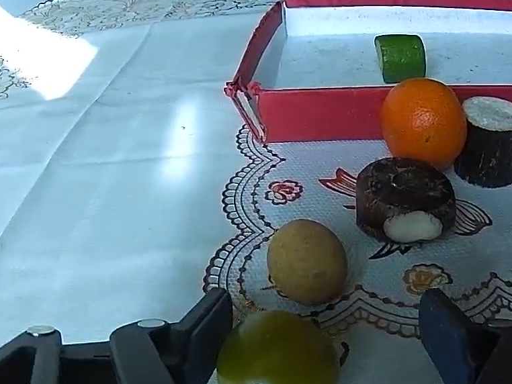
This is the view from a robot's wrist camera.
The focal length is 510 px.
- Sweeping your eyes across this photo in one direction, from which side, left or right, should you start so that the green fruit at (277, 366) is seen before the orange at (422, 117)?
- left
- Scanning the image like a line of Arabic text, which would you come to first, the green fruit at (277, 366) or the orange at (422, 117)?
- the orange
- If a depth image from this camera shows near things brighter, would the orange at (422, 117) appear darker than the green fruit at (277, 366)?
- yes
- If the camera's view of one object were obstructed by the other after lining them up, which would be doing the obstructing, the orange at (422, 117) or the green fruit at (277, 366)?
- the green fruit
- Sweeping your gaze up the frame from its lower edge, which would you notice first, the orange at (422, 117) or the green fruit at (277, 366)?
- the green fruit
